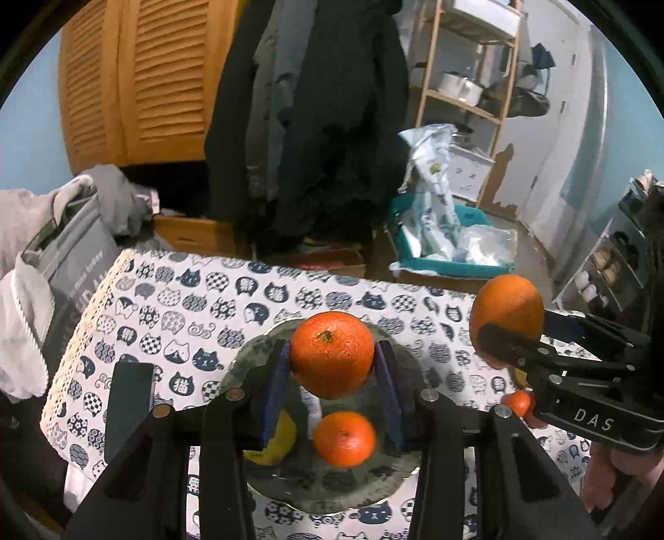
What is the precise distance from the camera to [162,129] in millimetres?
502

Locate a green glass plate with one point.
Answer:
(257, 353)

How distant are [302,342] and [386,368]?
0.040m

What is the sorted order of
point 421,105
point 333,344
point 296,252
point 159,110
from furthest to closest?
point 296,252
point 421,105
point 159,110
point 333,344

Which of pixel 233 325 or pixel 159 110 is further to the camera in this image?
pixel 159 110

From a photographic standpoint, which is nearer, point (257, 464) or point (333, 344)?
point (333, 344)

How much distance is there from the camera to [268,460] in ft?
0.663

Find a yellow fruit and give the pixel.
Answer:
[275, 442]

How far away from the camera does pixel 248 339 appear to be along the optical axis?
0.350 m

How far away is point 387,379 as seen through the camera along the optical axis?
0.087m

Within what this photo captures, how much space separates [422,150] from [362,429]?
518mm

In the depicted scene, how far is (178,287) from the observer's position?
376 mm

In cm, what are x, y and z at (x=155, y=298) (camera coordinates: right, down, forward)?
(-28.9, 3.0, 34.9)

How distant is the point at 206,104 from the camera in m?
0.463

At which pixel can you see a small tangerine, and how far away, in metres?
(345, 438), 0.222 metres

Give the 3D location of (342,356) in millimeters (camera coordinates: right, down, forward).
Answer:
(5, 33, 108)

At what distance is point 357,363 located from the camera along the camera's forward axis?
4.29 inches

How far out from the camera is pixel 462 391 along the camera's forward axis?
310 mm

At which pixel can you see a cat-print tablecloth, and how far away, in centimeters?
[186,299], 36.4 centimeters

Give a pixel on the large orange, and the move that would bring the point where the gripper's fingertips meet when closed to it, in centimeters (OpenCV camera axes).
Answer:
(506,310), offset (10.8, -1.7, -0.3)

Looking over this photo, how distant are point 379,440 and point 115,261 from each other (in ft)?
1.796

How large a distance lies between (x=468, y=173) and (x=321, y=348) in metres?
0.820
